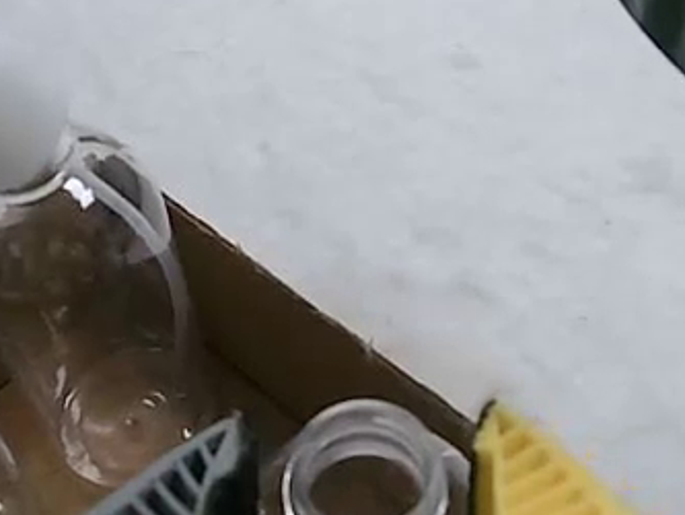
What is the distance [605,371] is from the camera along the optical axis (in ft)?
0.805

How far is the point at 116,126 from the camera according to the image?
29.9cm

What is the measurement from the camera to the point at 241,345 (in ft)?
0.762

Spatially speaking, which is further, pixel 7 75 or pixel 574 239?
pixel 574 239

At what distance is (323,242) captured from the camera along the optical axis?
271 millimetres

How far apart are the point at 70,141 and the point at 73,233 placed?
0.058ft

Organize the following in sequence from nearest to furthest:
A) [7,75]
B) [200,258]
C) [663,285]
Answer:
[7,75] → [200,258] → [663,285]

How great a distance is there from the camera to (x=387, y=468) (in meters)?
0.127

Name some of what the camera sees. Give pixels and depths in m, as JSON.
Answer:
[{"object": "box", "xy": [280, 293], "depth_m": 0.199}, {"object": "topless bottle", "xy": [365, 511], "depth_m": 0.128}, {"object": "capped bottle", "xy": [52, 246], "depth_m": 0.161}]

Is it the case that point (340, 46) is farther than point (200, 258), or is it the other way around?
point (340, 46)

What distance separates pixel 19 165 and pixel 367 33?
0.202m

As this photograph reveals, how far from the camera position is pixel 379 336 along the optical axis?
25.2cm

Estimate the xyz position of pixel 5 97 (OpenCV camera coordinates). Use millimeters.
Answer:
(-49, -23, 135)

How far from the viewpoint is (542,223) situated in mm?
275

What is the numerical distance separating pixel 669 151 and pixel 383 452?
20.0 centimetres

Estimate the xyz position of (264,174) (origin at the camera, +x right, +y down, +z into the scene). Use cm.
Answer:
(-2.4, -2.6, 28.7)

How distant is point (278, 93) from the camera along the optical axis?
30.8cm
